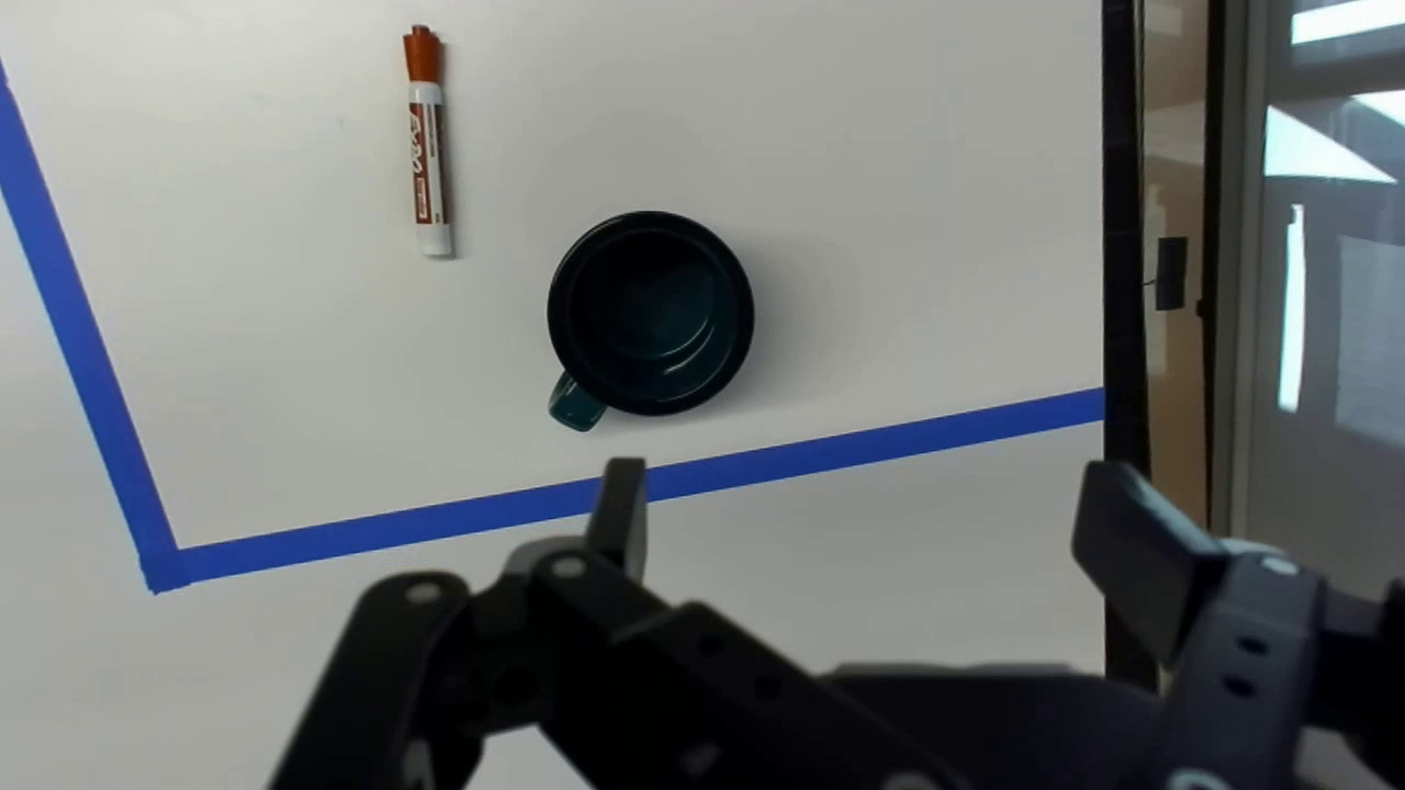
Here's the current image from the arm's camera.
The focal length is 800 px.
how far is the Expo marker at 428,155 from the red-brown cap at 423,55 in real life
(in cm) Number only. 5.1
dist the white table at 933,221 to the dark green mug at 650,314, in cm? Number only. 18.3
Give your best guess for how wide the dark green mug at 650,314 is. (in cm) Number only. 10.3
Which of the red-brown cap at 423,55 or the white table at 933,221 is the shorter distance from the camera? red-brown cap
